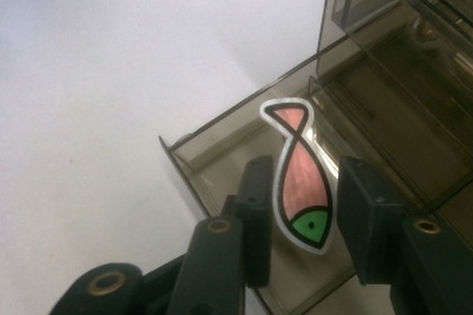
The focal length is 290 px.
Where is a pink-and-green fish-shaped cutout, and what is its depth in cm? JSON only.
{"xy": [303, 199], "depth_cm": 9.2}
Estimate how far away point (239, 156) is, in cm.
13.5
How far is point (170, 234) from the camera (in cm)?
12.5
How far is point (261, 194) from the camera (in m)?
0.078
